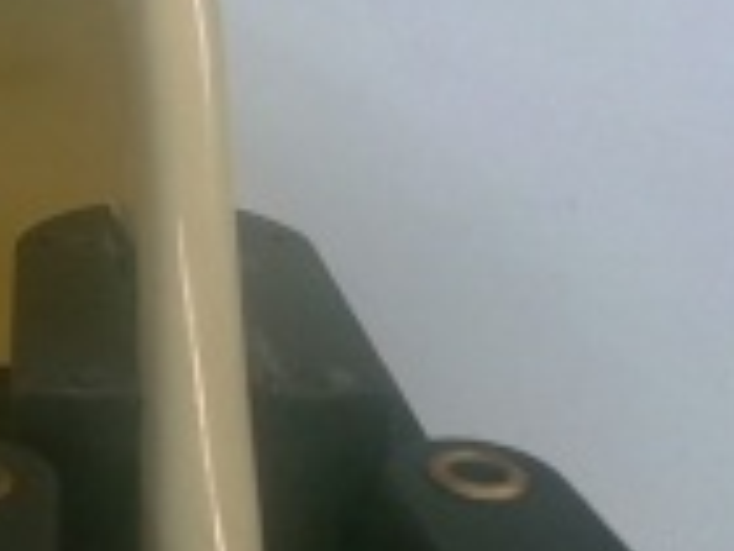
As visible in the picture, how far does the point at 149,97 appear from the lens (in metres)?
0.065

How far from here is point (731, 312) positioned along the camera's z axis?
0.212 m

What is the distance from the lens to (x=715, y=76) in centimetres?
23.4

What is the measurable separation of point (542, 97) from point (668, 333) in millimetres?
48

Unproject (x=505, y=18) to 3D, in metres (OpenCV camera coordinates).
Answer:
(0.024, -0.048, 0.227)

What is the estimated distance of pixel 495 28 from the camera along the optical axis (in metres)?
0.225

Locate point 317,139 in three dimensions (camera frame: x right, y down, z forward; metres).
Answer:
(-0.010, -0.024, 0.204)

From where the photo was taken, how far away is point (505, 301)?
0.660ft

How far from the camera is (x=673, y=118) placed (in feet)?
0.744

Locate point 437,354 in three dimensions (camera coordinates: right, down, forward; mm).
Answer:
(10, 13, 193)

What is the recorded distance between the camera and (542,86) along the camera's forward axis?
8.75 inches

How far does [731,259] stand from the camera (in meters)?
0.217

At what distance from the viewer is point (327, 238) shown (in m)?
0.197
